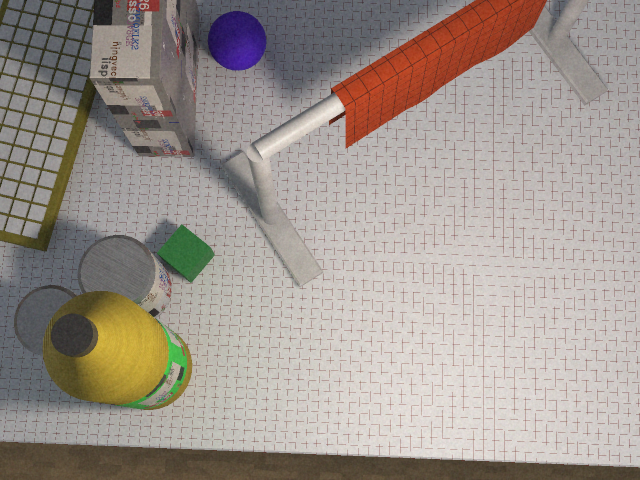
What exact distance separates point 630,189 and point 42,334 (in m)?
0.63

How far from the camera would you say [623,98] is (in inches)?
39.87

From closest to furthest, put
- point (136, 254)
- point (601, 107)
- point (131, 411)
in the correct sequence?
point (136, 254), point (131, 411), point (601, 107)

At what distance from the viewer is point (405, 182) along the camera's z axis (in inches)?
39.01

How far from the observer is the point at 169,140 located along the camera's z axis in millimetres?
941

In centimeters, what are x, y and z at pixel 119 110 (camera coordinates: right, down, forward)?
(-18.9, -12.2, 85.5)

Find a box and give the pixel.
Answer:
[148,71]

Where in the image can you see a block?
[186,253]

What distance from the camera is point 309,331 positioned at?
95.6cm

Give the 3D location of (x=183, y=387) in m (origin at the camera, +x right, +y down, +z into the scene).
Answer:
(-0.139, 0.151, 0.924)

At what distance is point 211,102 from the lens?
3.312 ft

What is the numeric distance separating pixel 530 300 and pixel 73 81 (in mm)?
551

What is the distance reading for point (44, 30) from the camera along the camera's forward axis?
1009mm

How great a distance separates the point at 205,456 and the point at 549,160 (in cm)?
93.7

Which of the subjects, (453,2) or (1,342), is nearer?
(1,342)

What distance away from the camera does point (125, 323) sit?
27.47 inches

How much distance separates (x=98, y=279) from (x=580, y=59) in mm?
575

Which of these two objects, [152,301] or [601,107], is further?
[601,107]

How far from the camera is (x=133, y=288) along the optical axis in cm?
85.3
